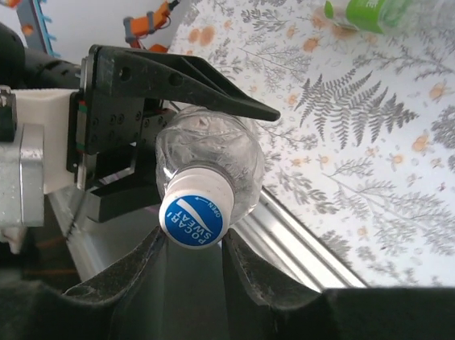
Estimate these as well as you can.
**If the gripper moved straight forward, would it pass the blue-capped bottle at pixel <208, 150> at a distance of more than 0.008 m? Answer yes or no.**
yes

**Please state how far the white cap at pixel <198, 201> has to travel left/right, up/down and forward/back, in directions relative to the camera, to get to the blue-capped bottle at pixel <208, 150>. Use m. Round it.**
0.01 to the right / 0.02 up / 0.04 forward

